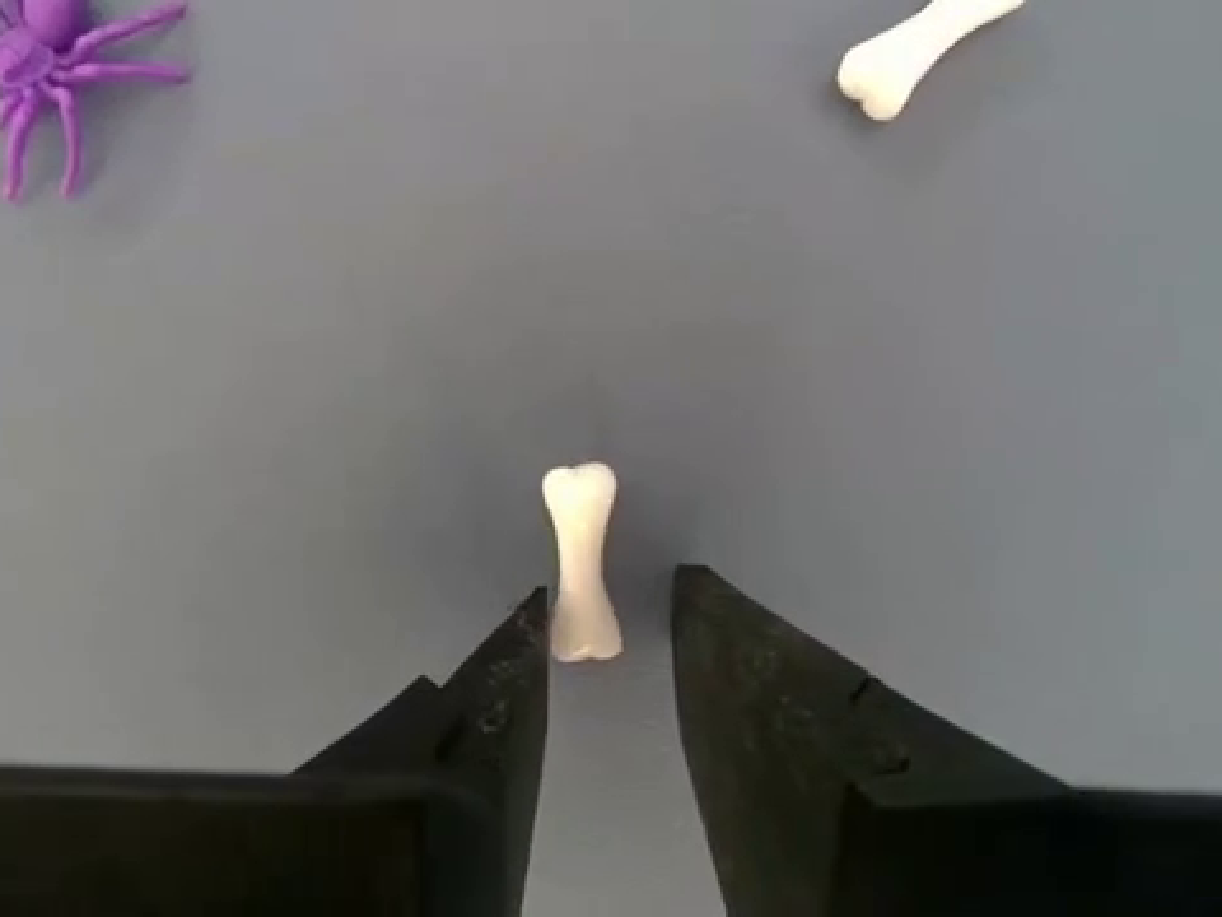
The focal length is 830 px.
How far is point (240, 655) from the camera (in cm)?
11.3
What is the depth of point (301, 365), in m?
0.11
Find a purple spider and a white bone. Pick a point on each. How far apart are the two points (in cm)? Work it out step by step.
Purple spider: at (26, 62), depth ~ 10.0 cm
White bone: at (581, 561), depth ~ 10.6 cm
Difference across the image ~ 9.2 cm
Depth difference = 10.6 - 10.0 = 0.6 cm
Total distance = sqrt(difference across the image**2 + depth difference**2) = sqrt(9.2**2 + 0.6**2) = 9.2 cm
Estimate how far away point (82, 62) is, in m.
0.10
